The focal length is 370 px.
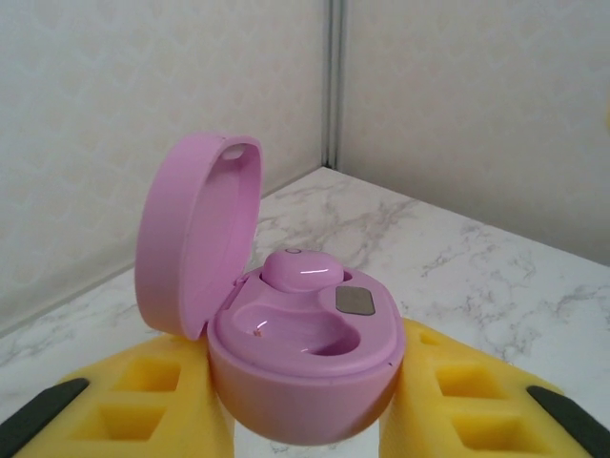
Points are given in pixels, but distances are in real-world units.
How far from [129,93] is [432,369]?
53.7cm

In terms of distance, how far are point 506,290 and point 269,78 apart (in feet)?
1.724

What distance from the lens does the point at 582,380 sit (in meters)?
0.401

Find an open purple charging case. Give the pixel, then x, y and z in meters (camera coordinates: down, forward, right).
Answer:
(303, 367), at (0.023, 0.061, 0.000)

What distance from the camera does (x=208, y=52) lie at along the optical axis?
0.563m

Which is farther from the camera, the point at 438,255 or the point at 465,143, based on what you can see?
the point at 465,143

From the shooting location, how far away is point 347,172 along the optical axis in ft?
3.012

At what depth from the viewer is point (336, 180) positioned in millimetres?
800

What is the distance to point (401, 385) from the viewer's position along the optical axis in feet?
0.220

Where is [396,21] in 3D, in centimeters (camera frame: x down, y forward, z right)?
(-38.0, 68.0, 17.4)

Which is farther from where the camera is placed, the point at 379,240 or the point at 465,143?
the point at 465,143

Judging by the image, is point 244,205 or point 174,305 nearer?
point 174,305

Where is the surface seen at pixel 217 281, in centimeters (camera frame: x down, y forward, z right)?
(1.3, 9.1, -2.0)

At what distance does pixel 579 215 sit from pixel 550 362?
0.324m

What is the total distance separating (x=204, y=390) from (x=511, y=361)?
0.455m

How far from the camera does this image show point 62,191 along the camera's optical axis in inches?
18.72

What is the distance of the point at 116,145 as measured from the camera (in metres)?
0.507

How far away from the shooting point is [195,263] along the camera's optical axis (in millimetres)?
79
